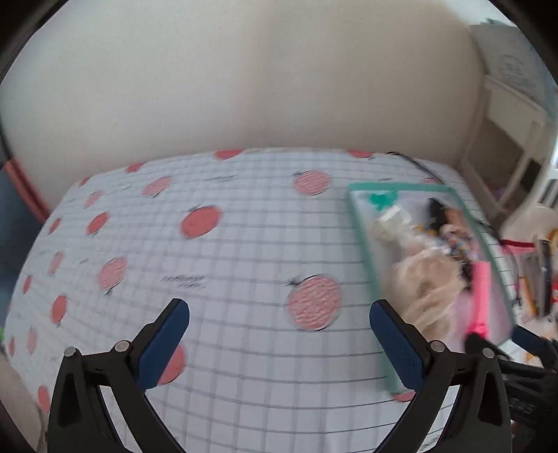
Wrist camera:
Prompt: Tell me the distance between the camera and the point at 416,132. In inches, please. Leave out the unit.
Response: 16

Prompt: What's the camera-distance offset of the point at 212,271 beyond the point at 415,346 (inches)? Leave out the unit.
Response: 8

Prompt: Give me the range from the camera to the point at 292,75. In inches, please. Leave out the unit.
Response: 15

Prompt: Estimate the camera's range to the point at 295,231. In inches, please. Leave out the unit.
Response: 12

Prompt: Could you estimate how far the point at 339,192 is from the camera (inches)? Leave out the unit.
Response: 13

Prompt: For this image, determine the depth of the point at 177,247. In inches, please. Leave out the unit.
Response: 12

